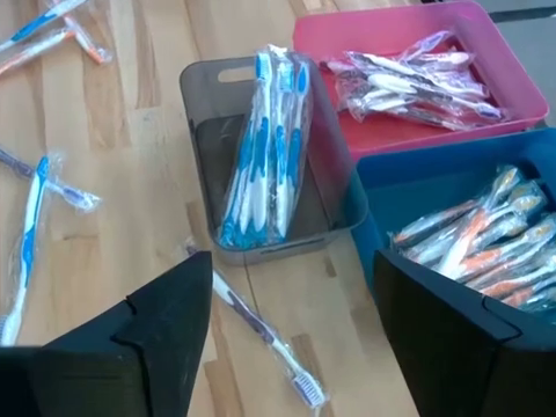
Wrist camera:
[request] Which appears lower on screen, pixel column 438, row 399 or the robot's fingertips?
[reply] In the photo, pixel column 438, row 399 appears lower than the robot's fingertips.
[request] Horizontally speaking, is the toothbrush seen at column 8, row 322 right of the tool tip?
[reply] No.
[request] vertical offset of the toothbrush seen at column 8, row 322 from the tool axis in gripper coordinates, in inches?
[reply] Move 6.0 inches down.
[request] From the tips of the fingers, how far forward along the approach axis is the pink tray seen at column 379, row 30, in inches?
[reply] 16.2 inches.
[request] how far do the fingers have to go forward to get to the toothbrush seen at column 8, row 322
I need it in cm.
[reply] 17.0 centimeters.
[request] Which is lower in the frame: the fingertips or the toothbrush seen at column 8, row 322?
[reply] The toothbrush seen at column 8, row 322 is lower in the frame.
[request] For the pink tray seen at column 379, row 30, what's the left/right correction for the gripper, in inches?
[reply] Looks like 5.0 inches right.
